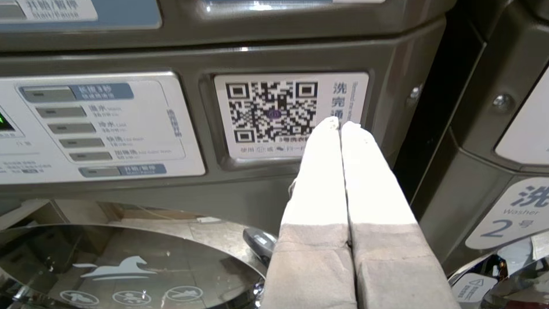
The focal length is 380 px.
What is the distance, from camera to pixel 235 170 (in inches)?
12.74

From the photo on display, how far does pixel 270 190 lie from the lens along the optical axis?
13.93 inches

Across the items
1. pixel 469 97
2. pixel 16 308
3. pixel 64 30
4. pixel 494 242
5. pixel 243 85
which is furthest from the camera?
pixel 16 308

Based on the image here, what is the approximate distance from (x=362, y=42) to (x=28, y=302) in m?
0.61

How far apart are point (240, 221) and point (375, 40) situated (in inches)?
9.14

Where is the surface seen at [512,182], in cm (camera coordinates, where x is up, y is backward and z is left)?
(-2.7, -33.7, -22.4)

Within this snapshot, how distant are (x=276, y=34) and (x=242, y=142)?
102 millimetres

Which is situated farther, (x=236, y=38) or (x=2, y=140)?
(x=2, y=140)

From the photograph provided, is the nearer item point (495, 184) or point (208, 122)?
point (208, 122)

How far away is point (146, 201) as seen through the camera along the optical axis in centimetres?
34.6

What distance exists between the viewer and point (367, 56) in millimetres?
238

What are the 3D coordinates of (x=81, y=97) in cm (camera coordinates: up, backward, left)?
(3.6, -24.9, 12.1)

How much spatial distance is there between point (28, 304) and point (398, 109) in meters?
0.60

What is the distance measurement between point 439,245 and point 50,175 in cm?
42.8

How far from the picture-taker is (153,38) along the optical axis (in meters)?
0.22

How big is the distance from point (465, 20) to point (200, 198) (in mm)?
279

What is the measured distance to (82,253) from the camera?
49.3 cm

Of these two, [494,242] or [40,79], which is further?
[494,242]

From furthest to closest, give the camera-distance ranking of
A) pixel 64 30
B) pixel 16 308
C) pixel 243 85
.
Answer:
1. pixel 16 308
2. pixel 243 85
3. pixel 64 30

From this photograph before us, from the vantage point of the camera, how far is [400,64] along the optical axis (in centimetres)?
24.9

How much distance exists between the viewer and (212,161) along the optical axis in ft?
1.01

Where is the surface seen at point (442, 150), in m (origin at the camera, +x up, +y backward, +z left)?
(0.004, -0.368, -0.170)

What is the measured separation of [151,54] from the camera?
0.23 m
